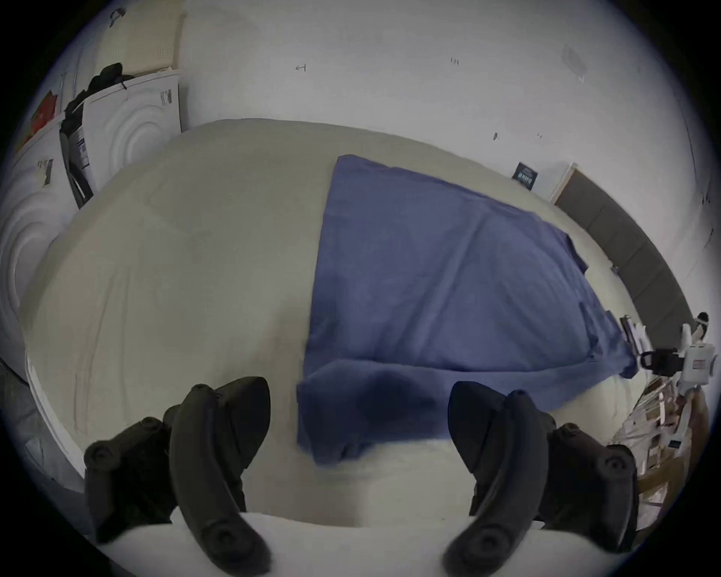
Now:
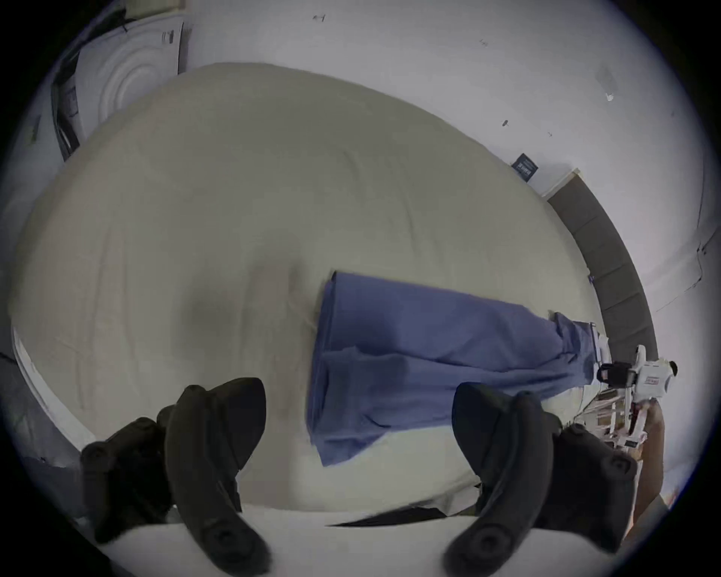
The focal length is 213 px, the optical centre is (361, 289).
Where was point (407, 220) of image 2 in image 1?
[406, 236]
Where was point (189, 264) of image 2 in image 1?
[173, 296]
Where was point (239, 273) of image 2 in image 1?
[220, 303]
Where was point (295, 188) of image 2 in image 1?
[282, 218]
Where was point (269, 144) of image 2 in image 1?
[259, 182]
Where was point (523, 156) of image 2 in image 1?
[520, 165]
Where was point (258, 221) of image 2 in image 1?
[243, 251]
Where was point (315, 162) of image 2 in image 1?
[304, 193]
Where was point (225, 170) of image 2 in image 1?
[215, 208]
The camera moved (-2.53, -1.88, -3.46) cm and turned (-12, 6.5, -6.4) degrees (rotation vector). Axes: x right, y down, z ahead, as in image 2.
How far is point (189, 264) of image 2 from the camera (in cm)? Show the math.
In image 1: (173, 296)
Lens distortion: too large to triangulate
Depth ≈ 15.9 cm
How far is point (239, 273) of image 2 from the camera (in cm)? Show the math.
In image 1: (220, 303)
Lens distortion: too large to triangulate
Depth ≈ 17.6 cm
